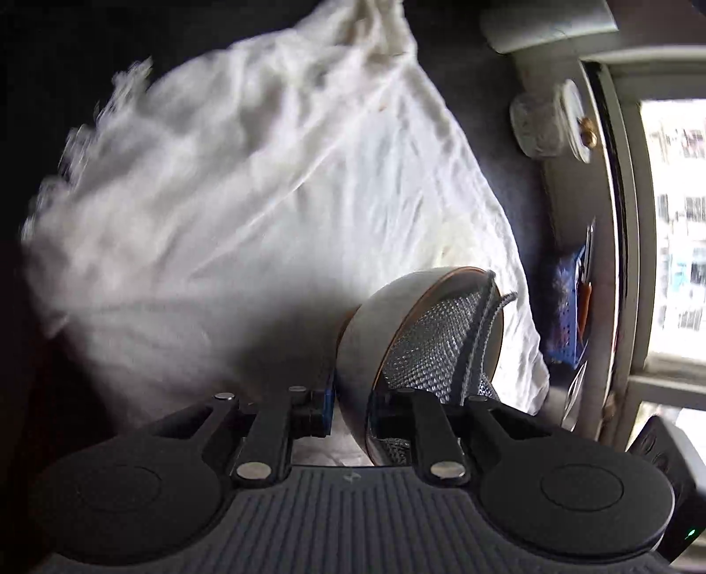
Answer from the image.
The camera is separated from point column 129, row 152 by 10.7 centimeters.
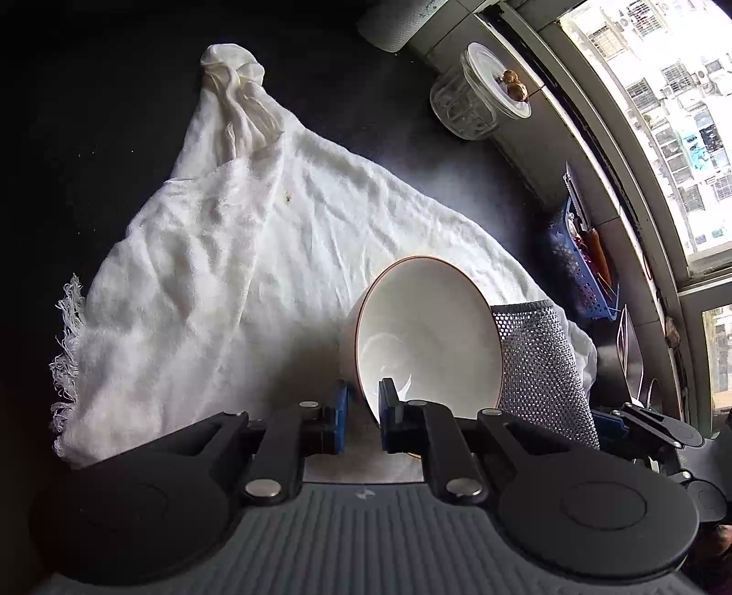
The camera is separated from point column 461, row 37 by 31.7 centimeters.
